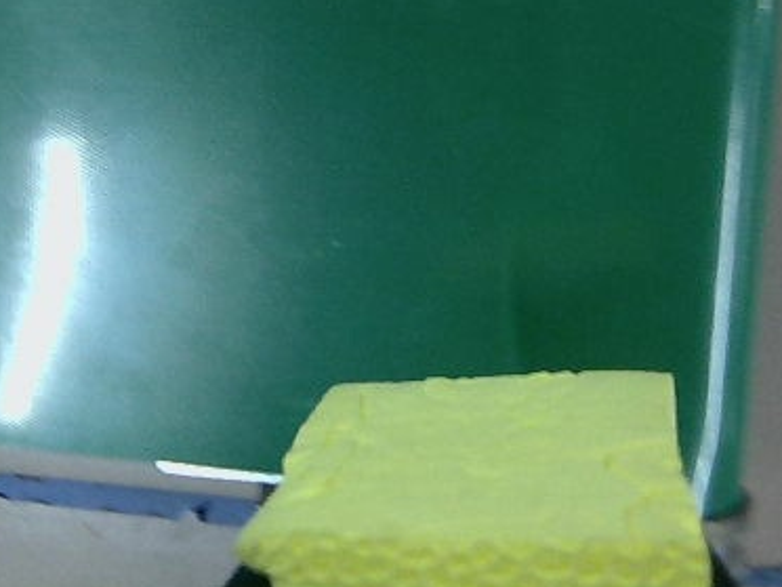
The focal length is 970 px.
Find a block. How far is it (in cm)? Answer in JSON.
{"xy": [486, 531], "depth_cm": 12.1}
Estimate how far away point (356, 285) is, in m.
0.213
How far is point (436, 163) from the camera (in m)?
0.206
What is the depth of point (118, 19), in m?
0.215
